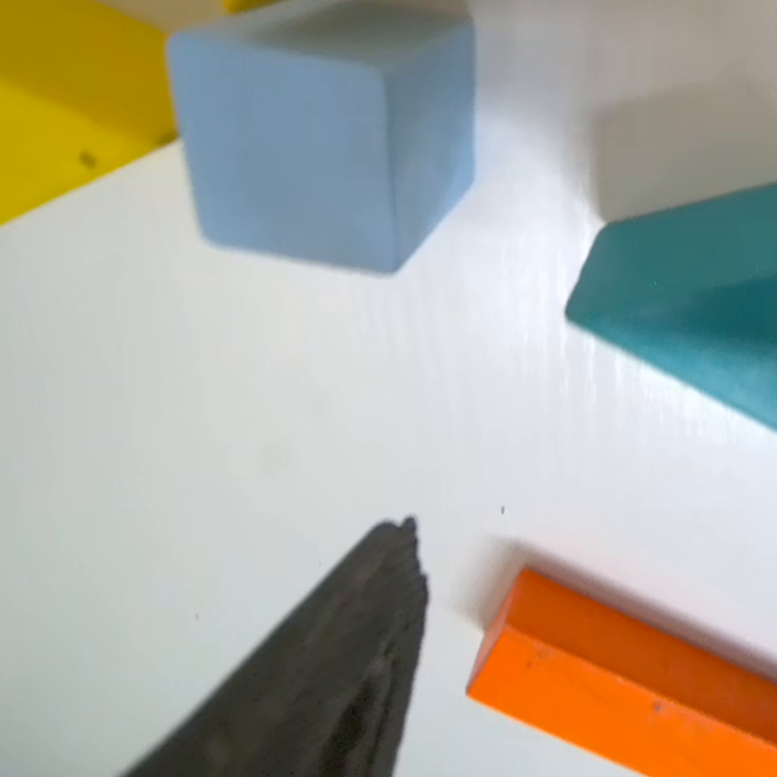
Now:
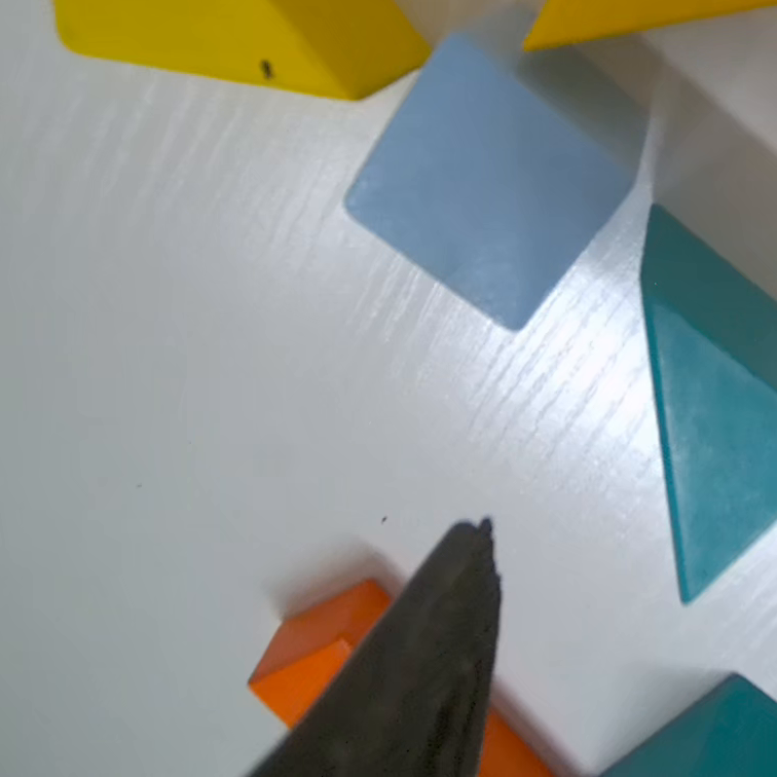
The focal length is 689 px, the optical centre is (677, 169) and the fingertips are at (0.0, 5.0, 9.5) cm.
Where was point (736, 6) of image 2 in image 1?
out of view
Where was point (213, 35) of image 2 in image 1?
[43, 155]
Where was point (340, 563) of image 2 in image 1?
[494, 562]
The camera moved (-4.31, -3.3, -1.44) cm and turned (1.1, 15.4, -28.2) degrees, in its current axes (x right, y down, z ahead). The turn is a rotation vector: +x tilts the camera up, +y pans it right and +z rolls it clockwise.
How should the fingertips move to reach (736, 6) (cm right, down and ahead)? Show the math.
In image 1: out of view, so can't triangulate
Estimated depth: about 8.3 cm
Right of the camera: about 0.7 cm
Down from the camera: about -1.8 cm
From the fingertips = (right, down, depth) - fingertips = (0.7, -1.8, 8.3) - (0.0, 5.0, 9.5) = (0.7, -6.8, -1.2) cm
Between the fingers? no
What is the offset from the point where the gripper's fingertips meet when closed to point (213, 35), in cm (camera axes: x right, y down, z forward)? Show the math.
In image 1: (43, 155)
Lens distortion: small
Corrected for the turn = (43, 155) rotated by (-1.1, -15.4, 28.2) degrees = (-287, -295)
Parallax in x = -287 - 213 = -500 px
Pixels from centre = -287 - 677 = -964 px
Depth = (focal length * move right - pixels from centre * move ahead) / parallax = (689 * (-4.31) - (-964) * (-1.44)) / (-500) = (-2969.59 - 1388.16) / (-500) = -4357.75 / (-500) = 8.7 cm
Right of the camera = (x - centre x) * depth / focal length = (213 - 677) * 8.7 / 689 = -5.9 cm
Down from the camera = (y - centre y) * depth / focal length = (35 - 169) * 8.7 / 689 = -1.7 cm
From the fingertips = (right, down, depth) - fingertips = (-5.9, -1.7, 8.7) - (0.0, 5.0, 9.5) = (-5.9, -6.7, -0.8) cm
Between the fingers? no
